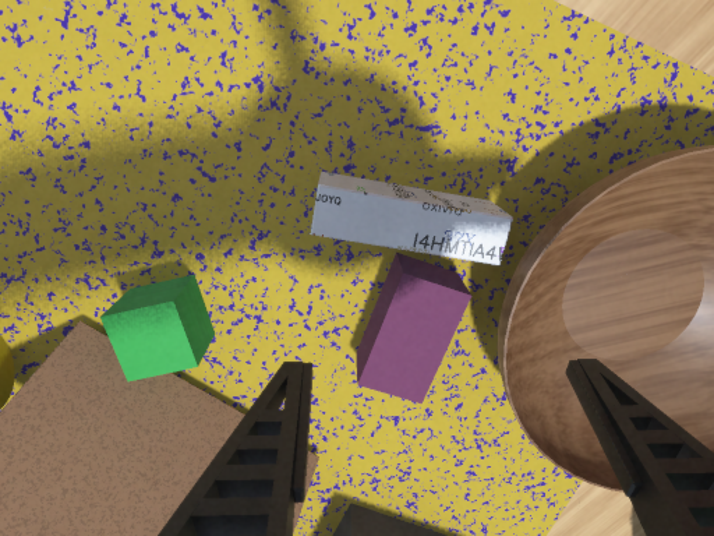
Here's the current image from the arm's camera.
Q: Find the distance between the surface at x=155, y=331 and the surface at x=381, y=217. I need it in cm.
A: 11.2
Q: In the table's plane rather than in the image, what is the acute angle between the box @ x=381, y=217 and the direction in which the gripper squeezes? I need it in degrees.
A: 10
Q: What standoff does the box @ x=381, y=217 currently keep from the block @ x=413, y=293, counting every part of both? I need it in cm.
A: 1.2
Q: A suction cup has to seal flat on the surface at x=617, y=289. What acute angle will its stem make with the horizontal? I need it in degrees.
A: 90
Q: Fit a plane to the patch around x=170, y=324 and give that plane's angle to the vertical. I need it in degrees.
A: 90
